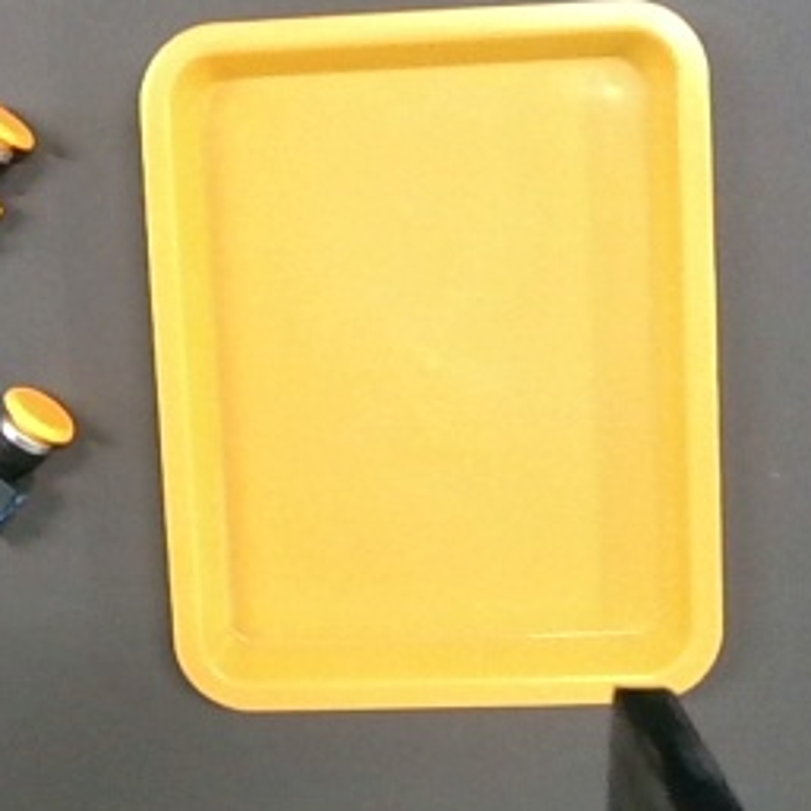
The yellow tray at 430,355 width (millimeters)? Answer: Around 268 millimeters.
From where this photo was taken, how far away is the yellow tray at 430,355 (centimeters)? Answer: Around 60.5 centimeters.
